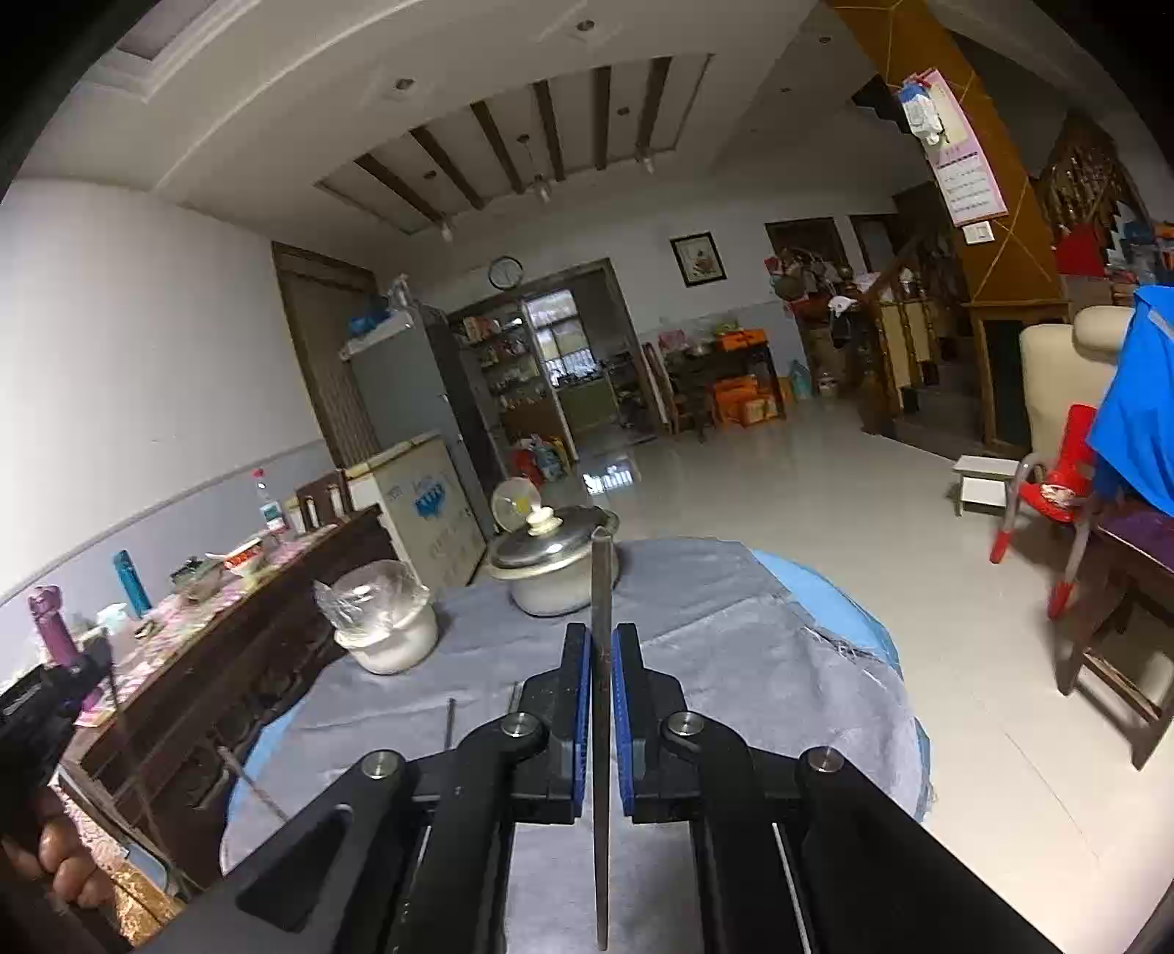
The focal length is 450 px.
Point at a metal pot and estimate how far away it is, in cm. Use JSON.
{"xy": [544, 561], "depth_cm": 63.9}
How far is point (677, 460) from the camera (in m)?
3.670
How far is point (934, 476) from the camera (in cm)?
186.7
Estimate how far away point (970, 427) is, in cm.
186.1
